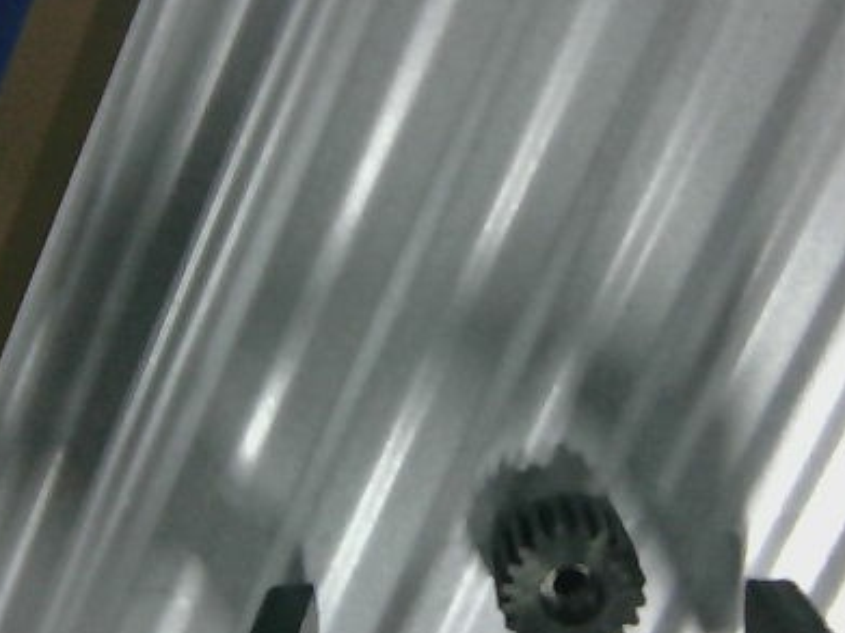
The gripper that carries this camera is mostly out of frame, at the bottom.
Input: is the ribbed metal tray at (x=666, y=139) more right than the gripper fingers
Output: Yes
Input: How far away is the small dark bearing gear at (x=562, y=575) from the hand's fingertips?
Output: 0.6 inches
